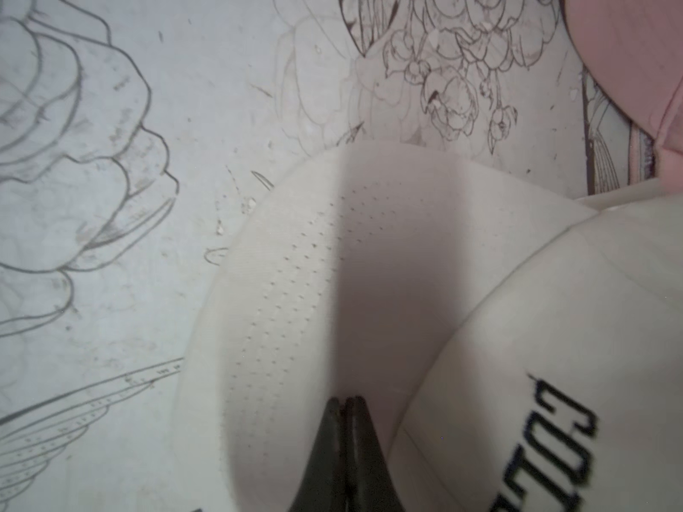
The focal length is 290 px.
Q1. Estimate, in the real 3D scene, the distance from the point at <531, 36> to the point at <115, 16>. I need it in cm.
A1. Estimated: 17.9 cm.

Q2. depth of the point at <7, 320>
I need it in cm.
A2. The camera is 9.2 cm from the point at <7, 320>.

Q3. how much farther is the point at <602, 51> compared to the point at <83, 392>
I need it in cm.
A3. It's 4.8 cm deeper.

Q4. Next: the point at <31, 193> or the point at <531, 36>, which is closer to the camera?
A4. the point at <31, 193>

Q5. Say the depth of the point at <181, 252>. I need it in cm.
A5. It's about 10.5 cm away.

